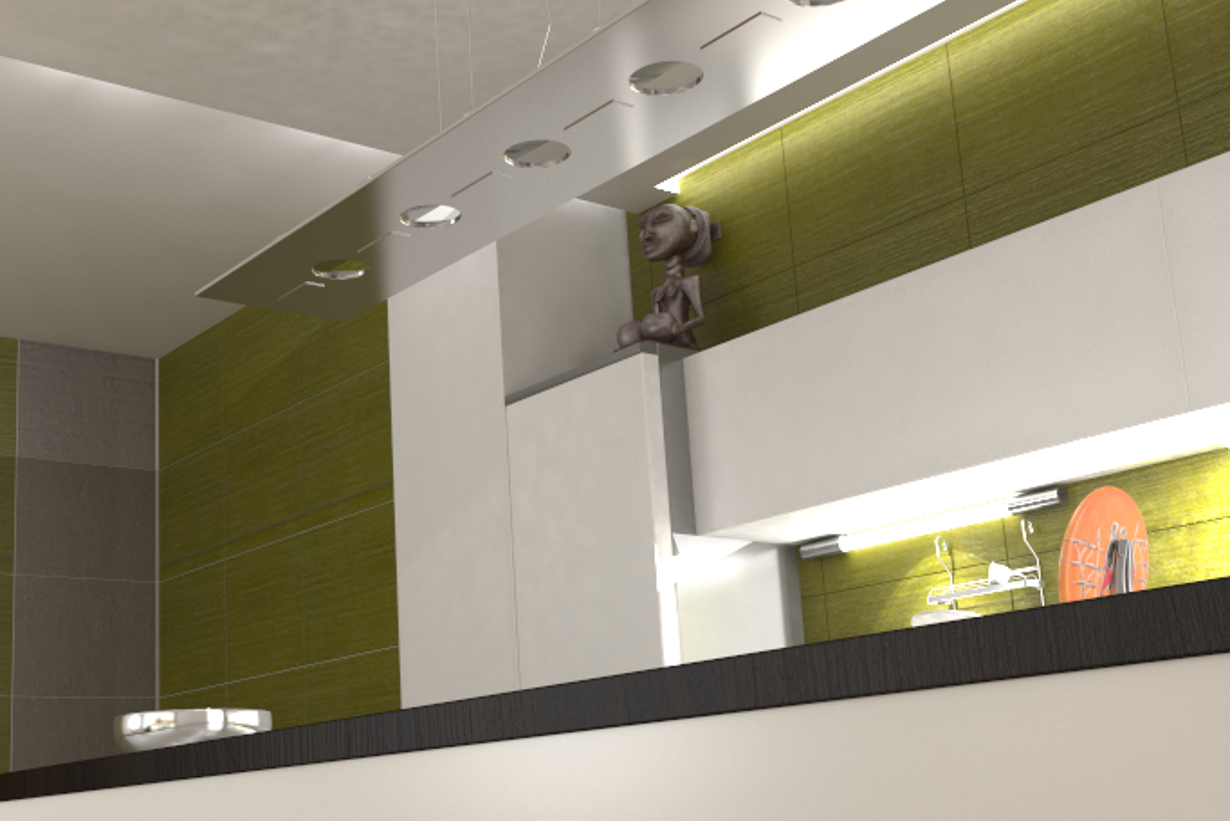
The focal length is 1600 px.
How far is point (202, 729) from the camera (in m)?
3.13
